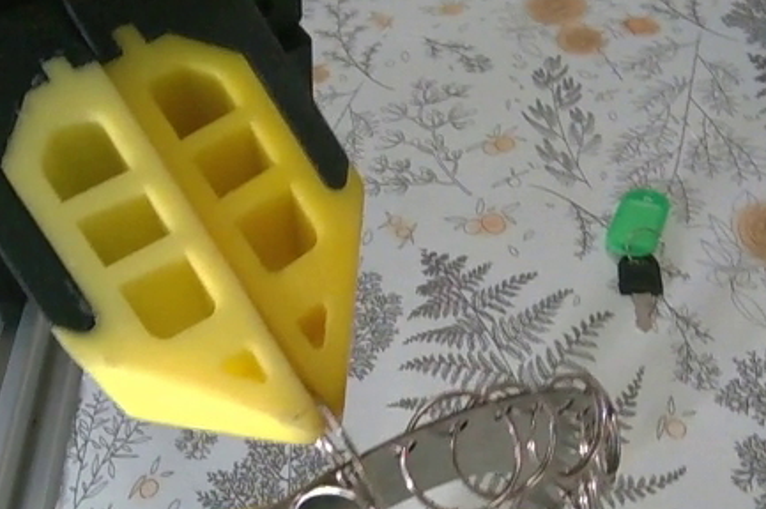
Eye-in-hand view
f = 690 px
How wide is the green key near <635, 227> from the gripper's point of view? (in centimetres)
2.2 centimetres.
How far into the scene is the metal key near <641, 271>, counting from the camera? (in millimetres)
302 millimetres.
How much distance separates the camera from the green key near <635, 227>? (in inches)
12.3 inches.
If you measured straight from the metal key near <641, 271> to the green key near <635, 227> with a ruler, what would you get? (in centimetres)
2.3 centimetres.
